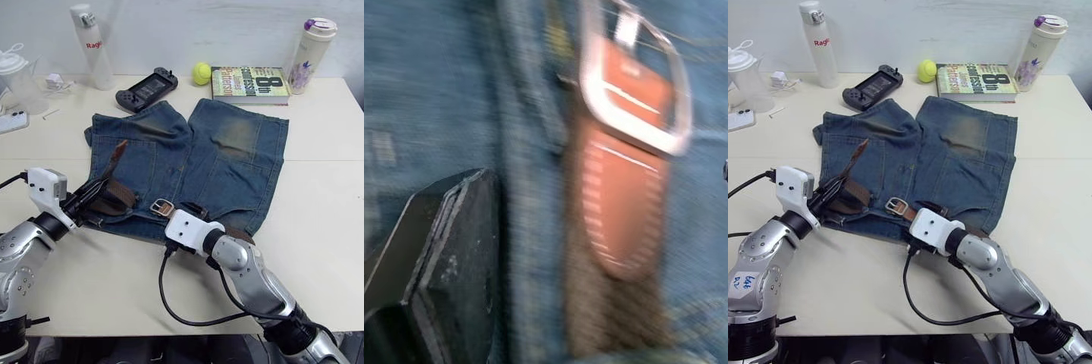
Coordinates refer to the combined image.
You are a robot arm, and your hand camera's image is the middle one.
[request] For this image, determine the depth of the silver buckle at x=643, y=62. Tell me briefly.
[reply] Close to 12.5 cm.
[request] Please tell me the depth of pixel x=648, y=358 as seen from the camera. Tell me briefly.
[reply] Estimated at 8.6 cm.
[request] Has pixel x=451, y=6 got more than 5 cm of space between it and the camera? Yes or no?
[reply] yes
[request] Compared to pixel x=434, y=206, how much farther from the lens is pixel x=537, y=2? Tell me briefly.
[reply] Close to 3.9 cm.
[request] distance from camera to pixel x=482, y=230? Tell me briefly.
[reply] 8.4 cm.
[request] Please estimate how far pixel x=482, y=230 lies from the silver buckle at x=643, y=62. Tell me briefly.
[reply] Close to 7.5 cm.
